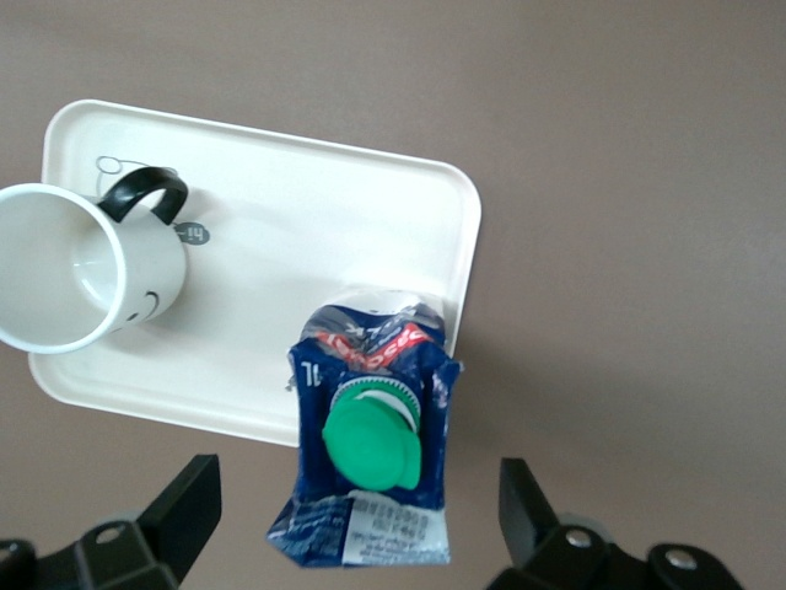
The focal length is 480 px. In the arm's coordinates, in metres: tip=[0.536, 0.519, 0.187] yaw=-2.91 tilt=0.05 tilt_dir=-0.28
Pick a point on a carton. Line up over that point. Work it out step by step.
Carton: at (375, 432)
Where the gripper would land: (364, 470)
Offset right in the image: about 0.004 m
Offset up in the image: about 0.016 m
Image right, in the arm's axes = (cos(yaw), sin(yaw)) = (cos(-2.91), sin(-2.91)) = (-0.973, -0.230)
Image up, in the arm's axes = (-sin(yaw), cos(yaw)) = (0.230, -0.973)
Move = offset right * image right + offset up * image up = 0.004 * (-0.973, -0.230) + 0.016 * (0.230, -0.973) = (0.000, -0.016) m
Target = tip + move = (0.536, 0.519) + (0.000, -0.016) = (0.536, 0.503) m
Distance to move = sqrt(0.000^2 + (-0.016)^2) = 0.016 m
Lined up already (within 0.02 m)? 0.016 < 0.02, so yes
